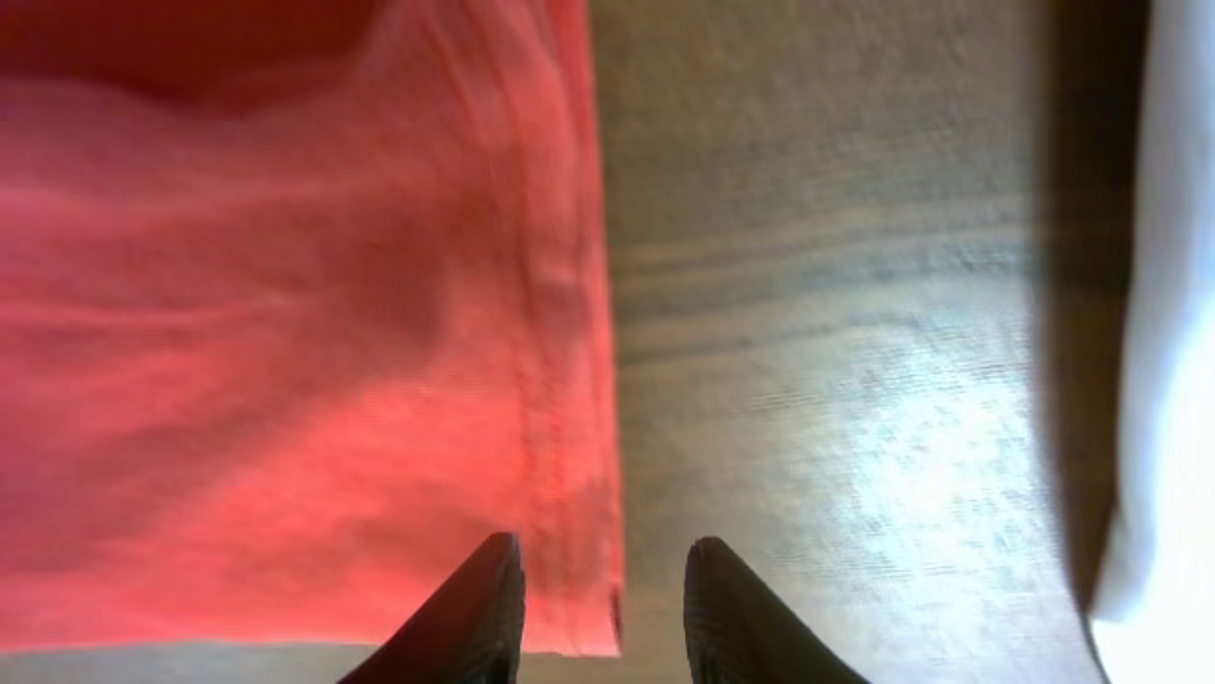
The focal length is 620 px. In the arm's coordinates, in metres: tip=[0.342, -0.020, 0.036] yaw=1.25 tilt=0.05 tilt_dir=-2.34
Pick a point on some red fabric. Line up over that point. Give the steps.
Red fabric: at (306, 348)
Going straight down, the gripper lands at: (612, 418)
Gap right in the picture ≈ -0.067 m
Gap up in the picture ≈ 0.015 m
Picture right, in the arm's axes = (cos(yaw), sin(yaw)) = (cos(1.25), sin(1.25)) = (0.315, 0.949)
Picture up, in the arm's axes = (-sin(yaw), cos(yaw)) = (-0.949, 0.315)
Move = gap right × picture right + gap up × picture up = -0.067 × (0.315, 0.949) + 0.015 × (-0.949, 0.315) = (-0.035, -0.059) m
Goal = tip + move = (0.342, -0.020) + (-0.035, -0.059) = (0.307, -0.079) m
Distance to move = √((-0.035)² + (-0.059)²) = 0.069 m
Already lined up (within 0.02 m)? 0.069 ≥ 0.02, so no
